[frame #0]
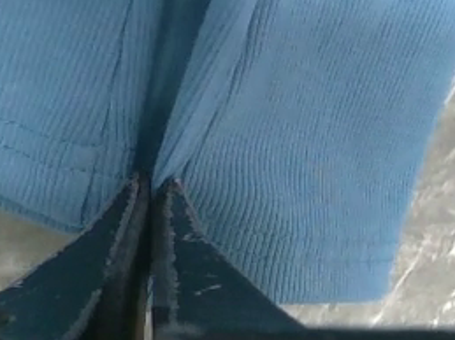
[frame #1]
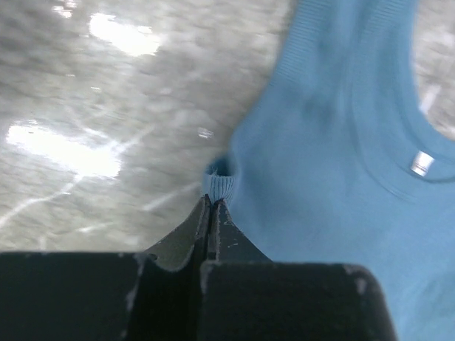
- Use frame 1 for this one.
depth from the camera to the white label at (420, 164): 225 mm
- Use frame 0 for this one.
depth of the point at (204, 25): 160 mm
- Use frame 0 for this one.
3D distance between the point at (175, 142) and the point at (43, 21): 42 mm
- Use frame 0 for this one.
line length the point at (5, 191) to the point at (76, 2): 47 mm
